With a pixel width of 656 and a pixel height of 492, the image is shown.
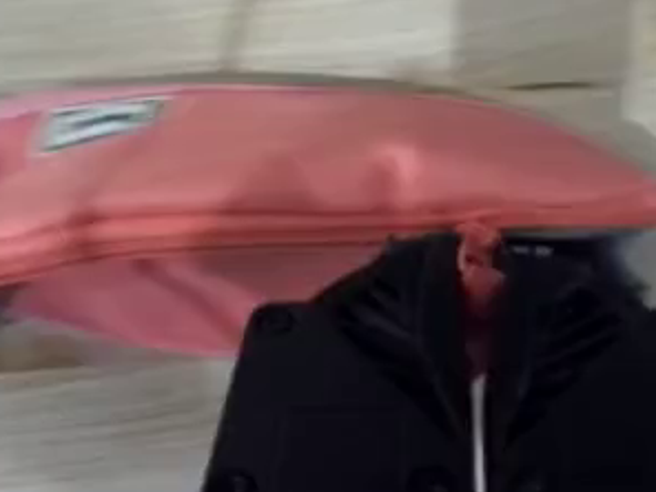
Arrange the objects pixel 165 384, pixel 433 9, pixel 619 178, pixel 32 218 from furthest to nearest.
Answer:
pixel 165 384 → pixel 433 9 → pixel 32 218 → pixel 619 178

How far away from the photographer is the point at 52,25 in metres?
0.293

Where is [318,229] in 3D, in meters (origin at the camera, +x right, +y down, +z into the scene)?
(-0.002, -0.005, 0.220)

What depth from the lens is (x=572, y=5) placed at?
0.262 meters

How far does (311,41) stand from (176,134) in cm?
6.4

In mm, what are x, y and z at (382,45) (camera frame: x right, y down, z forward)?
(19, -69, 276)

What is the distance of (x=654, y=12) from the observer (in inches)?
10.17

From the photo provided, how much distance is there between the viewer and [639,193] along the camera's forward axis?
20.5 cm

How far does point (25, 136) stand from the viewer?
26.3 centimetres

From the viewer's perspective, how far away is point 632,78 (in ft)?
0.869

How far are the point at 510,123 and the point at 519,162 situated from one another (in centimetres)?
2.0

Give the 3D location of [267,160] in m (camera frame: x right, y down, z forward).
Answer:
(-0.016, -0.024, 0.230)

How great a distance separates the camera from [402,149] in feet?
0.727

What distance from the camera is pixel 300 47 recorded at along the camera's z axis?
0.281 metres

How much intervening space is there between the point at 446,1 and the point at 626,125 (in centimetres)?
7.6

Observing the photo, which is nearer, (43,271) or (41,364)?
(43,271)

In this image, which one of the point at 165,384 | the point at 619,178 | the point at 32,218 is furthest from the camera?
the point at 165,384

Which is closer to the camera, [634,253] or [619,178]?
[619,178]

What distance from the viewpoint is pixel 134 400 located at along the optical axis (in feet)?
1.064

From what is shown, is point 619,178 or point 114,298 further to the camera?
point 114,298

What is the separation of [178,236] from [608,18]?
157mm

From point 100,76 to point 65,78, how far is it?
0.012 metres

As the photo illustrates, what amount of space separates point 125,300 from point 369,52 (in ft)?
0.369
